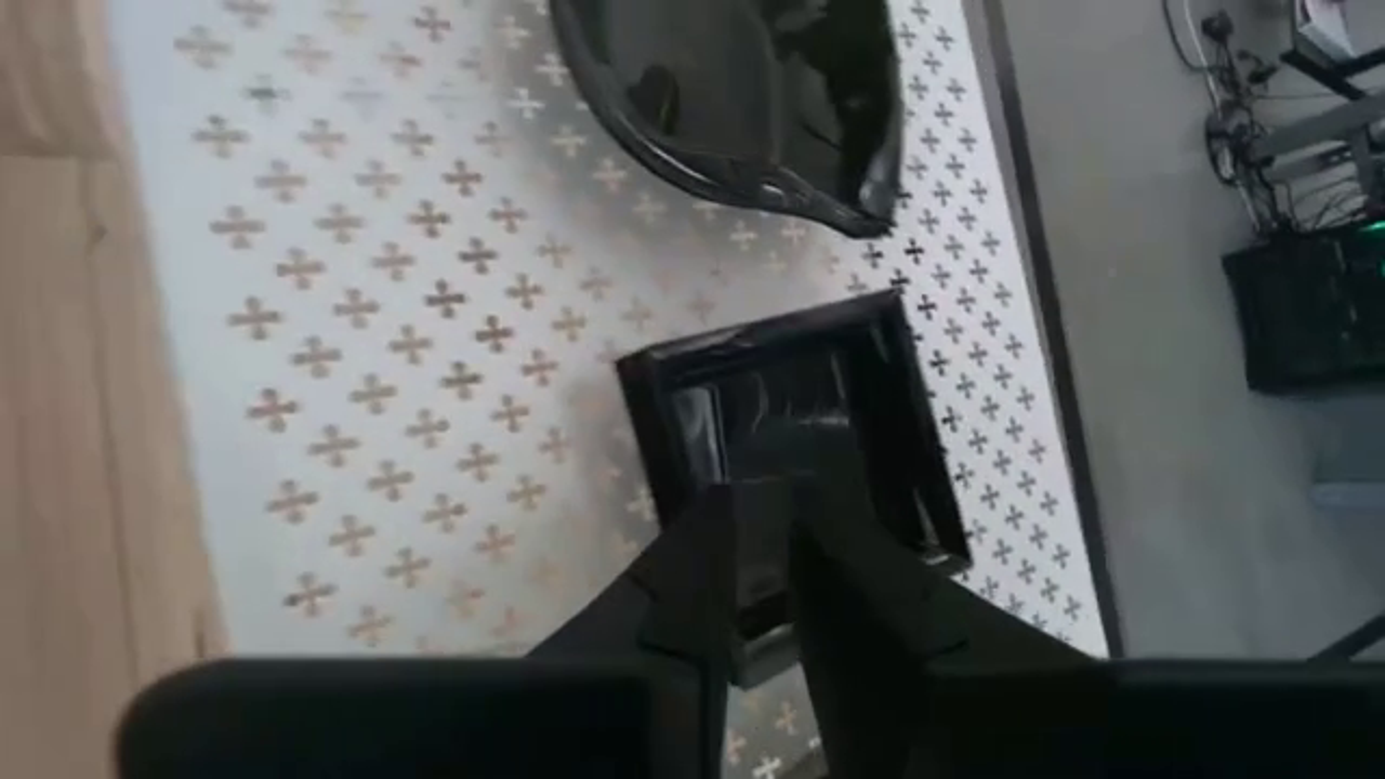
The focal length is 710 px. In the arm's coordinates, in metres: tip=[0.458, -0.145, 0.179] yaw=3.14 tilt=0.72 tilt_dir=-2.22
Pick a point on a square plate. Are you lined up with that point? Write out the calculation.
Square plate: pixel (801, 442)
Spot straight below the gripper: (641, 520)
Error right in the image ≈ 0.028 m
Error up in the image ≈ 0.016 m
Image right, in the arm's axes = (cos(yaw), sin(yaw)) = (cos(3.14), sin(3.14)) = (-1.000, 0.002)
Image up, in the arm's axes = (-sin(yaw), cos(yaw)) = (-0.002, -1.000)
Move = error right × image right + error up × image up = 0.028 × (-1.000, 0.002) + 0.016 × (-0.002, -1.000) = (-0.028, -0.016) m
Goal = tip + move = (0.458, -0.145) + (-0.028, -0.016) = (0.430, -0.161) m
Length of the move = √((-0.028)² + (-0.016)²) = 0.032 m
Lined up (within 0.02 m)? 0.032 ≥ 0.02, so no
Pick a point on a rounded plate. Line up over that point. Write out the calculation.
Rounded plate: pixel (726, 98)
Spot straight below the gripper: (641, 520)
Error right in the image ≈ 0.009 m
Error up in the image ≈ 0.090 m
Image right, in the arm's axes = (cos(yaw), sin(yaw)) = (cos(3.14), sin(3.14)) = (-1.000, 0.002)
Image up, in the arm's axes = (-sin(yaw), cos(yaw)) = (-0.002, -1.000)
Move = error right × image right + error up × image up = 0.009 × (-1.000, 0.002) + 0.090 × (-0.002, -1.000) = (-0.009, -0.090) m
Goal = tip + move = (0.458, -0.145) + (-0.009, -0.090) = (0.449, -0.235) m
Length of the move = √((-0.009)² + (-0.090)²) = 0.090 m
Lined up already (within 0.02 m)? 0.090 ≥ 0.02, so no
